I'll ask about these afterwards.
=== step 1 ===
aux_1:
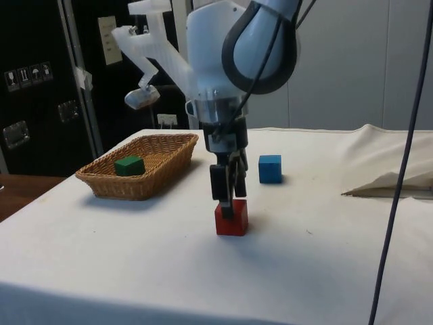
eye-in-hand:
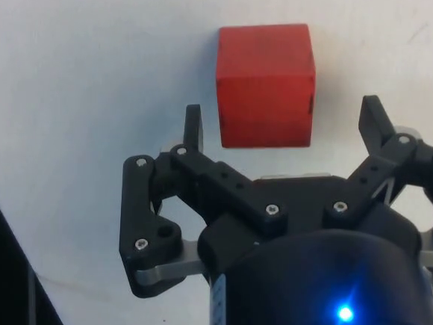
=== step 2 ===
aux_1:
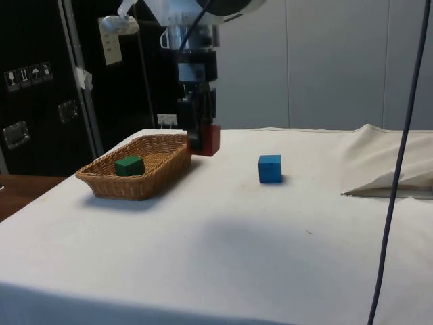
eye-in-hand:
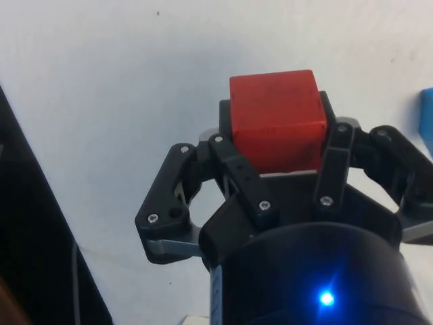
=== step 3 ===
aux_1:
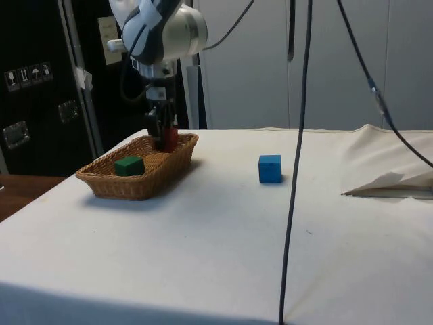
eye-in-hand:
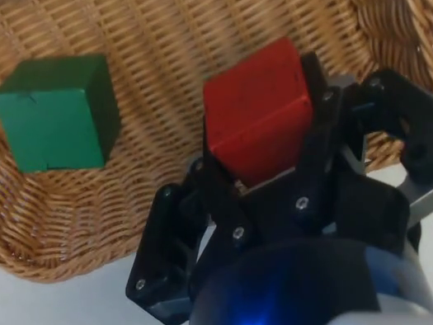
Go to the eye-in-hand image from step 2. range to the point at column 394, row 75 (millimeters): 385
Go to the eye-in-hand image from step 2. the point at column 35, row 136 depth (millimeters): 467
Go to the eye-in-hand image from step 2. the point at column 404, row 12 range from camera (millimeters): 347
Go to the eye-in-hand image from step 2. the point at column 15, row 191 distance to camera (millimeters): 532
